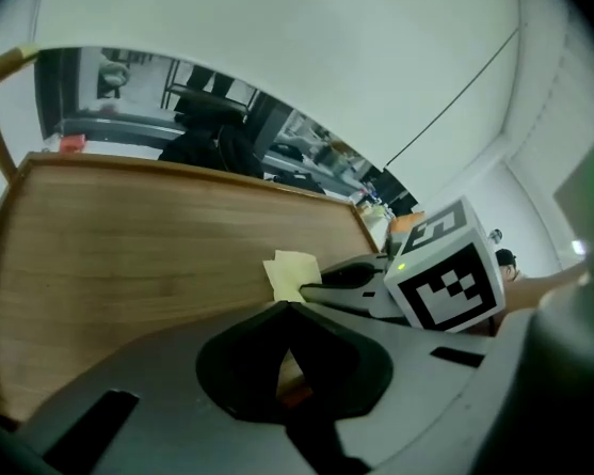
Of the spot at (327, 187) and the spot at (317, 231), which sits deeper in the scene? spot at (327, 187)
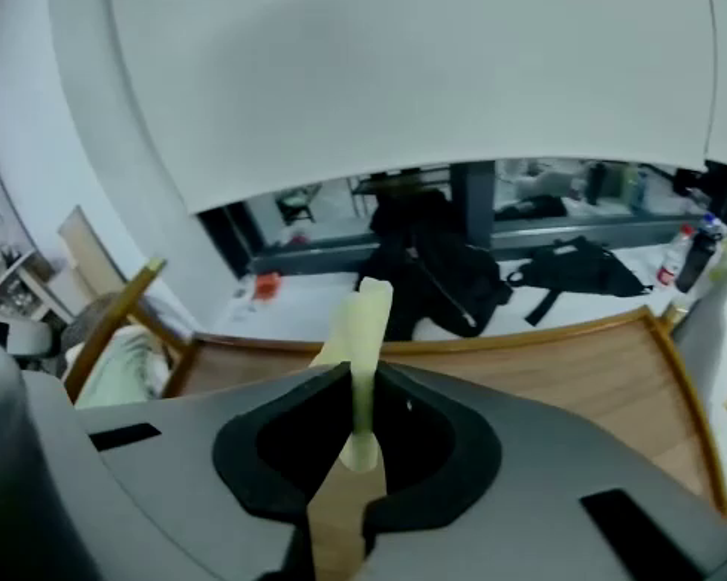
Of the spot at (268, 161) and the spot at (246, 237), which sits deeper in the scene? spot at (246, 237)
